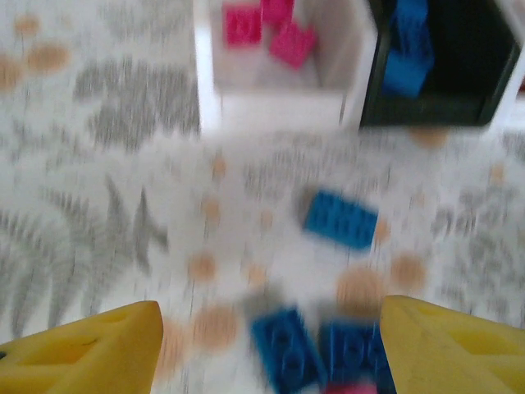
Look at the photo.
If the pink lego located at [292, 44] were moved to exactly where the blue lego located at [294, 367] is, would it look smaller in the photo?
no
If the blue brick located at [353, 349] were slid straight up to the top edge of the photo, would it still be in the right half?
yes
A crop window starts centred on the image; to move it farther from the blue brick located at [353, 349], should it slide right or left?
left
